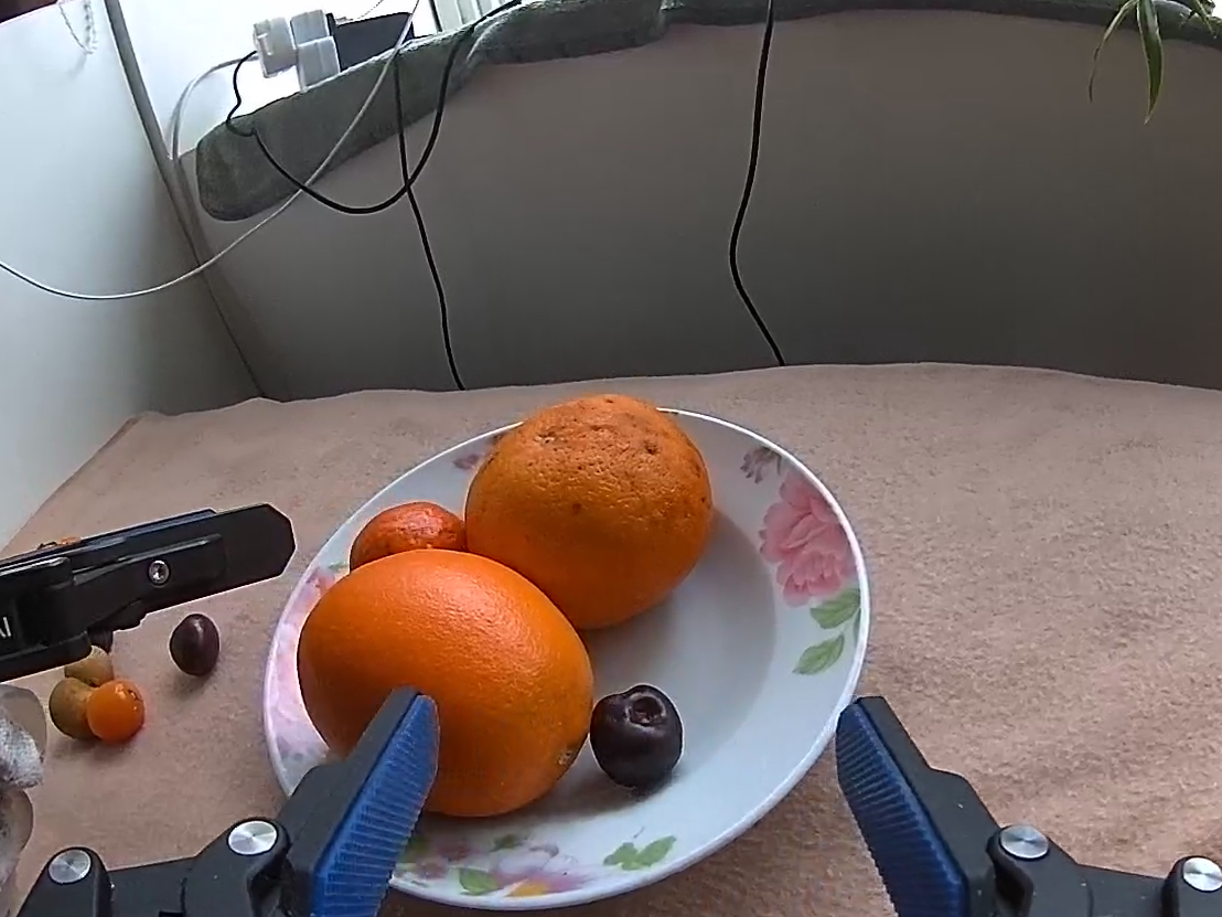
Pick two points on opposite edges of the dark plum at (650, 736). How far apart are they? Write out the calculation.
Physical size ≈ 2.2 cm
Edge pixels: (595, 756), (682, 725)
Size in the image = √((682 - 595)² + (756 - 725)²) = 92 px
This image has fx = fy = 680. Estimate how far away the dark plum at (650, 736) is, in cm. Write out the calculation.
Depth = focal length × physical size / size in the image = 680 × 2.2 / 92 = 16.3 cm
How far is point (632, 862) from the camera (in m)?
0.128
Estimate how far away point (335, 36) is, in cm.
38.9
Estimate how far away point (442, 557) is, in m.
0.158
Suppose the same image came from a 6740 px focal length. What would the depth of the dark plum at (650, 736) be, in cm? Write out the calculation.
Depth = focal length × physical size / size in the image = 6740 × 2.2 / 92 = 161.2 cm
